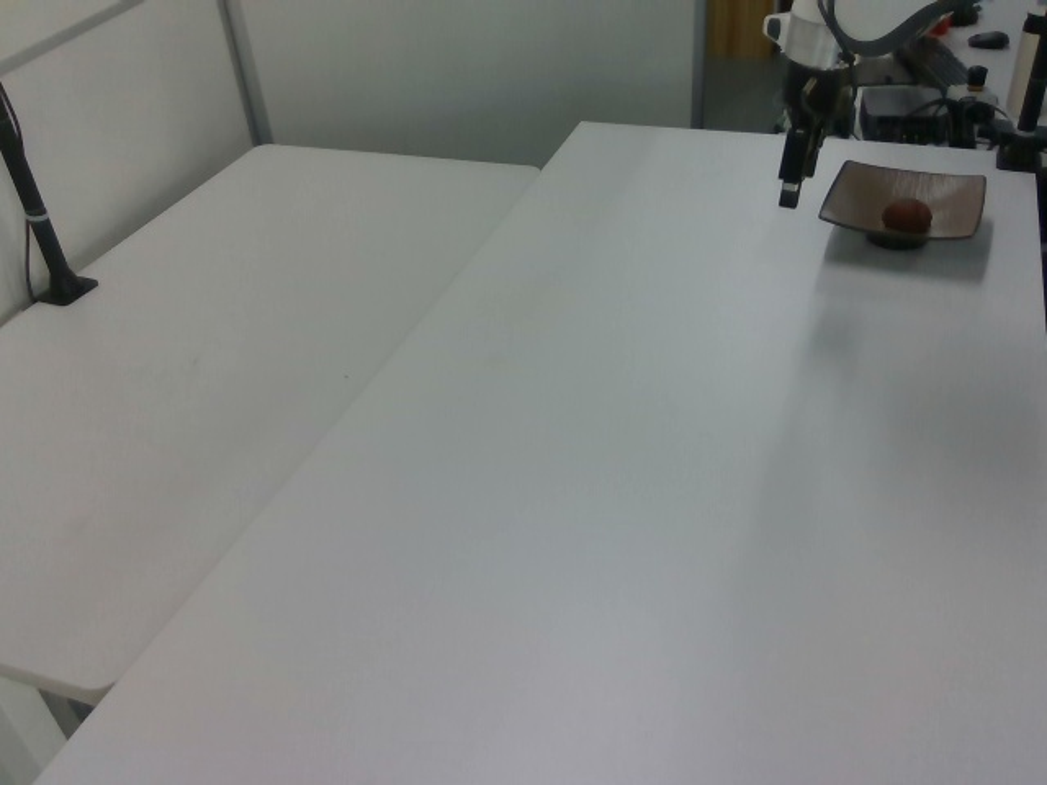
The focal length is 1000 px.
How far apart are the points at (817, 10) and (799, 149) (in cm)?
15.1
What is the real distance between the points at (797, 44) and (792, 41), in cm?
1.0
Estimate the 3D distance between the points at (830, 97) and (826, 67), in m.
0.039
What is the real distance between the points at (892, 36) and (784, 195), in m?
0.266
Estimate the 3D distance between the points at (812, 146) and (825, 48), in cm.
12.5
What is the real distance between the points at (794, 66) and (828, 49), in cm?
6.0
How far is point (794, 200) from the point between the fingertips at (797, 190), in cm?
5.8
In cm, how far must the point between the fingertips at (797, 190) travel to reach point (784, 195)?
5.9
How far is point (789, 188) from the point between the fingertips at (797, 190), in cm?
6.1
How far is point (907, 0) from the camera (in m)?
0.945
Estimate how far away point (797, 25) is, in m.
1.114
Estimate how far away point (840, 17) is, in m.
0.988
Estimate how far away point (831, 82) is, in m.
1.133
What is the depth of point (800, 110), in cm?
116.2
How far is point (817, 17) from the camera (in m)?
1.090
